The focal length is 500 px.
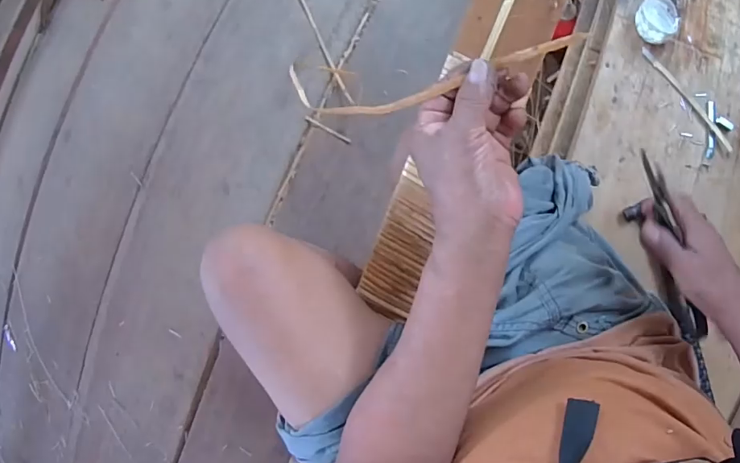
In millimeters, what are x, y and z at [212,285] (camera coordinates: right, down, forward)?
(-136, 50, 416)

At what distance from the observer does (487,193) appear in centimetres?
30.7

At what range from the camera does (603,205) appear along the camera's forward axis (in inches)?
21.28

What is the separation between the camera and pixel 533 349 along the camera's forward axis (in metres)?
0.42

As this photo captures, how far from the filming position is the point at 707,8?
509 millimetres

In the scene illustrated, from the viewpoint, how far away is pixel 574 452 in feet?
0.94

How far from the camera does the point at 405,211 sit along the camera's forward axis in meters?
0.46

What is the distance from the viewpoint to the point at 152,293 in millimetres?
979

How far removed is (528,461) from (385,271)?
9.53 inches

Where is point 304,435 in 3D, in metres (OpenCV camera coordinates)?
(-0.062, 0.188, 0.423)

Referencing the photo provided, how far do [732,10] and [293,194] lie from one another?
0.81 m

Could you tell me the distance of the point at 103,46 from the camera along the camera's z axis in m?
1.01

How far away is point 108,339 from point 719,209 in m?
1.17

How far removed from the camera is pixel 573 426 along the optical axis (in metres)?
0.30

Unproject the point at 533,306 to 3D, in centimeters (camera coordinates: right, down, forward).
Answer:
(13.9, 6.8, 41.1)
